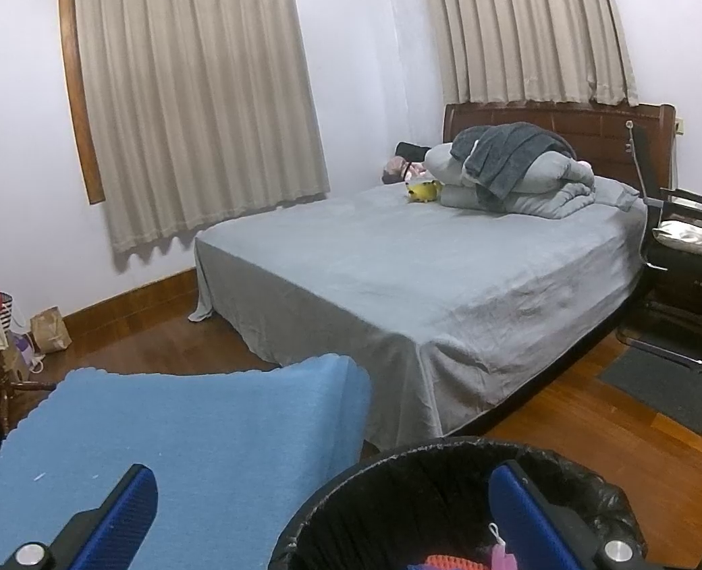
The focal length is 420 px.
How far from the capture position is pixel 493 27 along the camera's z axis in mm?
2391

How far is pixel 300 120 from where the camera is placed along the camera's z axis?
111.49 inches

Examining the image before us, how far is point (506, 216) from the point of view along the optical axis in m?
1.71

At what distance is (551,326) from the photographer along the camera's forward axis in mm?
1180

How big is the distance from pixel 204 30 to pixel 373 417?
2604 millimetres

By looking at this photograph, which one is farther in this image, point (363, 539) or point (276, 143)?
point (276, 143)

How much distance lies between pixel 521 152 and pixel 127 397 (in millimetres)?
1676

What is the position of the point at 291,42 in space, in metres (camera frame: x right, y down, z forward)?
(-0.392, -1.782, 2.621)

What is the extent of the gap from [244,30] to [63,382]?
2603mm

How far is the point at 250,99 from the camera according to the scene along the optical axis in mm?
2584

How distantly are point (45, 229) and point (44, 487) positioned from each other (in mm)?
2249

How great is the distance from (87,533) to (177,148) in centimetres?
269.6

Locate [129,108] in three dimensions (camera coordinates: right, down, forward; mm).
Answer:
(-1311, -1135, 2127)

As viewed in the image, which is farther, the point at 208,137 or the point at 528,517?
the point at 208,137

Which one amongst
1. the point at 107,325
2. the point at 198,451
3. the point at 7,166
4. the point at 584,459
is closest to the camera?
the point at 198,451

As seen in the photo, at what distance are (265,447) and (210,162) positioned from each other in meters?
2.42

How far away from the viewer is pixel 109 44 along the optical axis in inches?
75.58

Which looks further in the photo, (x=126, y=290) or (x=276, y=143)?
(x=276, y=143)

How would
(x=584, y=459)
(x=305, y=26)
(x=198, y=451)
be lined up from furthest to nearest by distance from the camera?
(x=305, y=26), (x=584, y=459), (x=198, y=451)

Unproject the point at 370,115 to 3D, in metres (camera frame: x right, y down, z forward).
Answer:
(0.173, -1.422, 3.256)

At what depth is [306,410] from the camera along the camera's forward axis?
1.838 ft

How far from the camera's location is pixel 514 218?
1663mm

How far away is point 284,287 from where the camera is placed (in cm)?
134.6
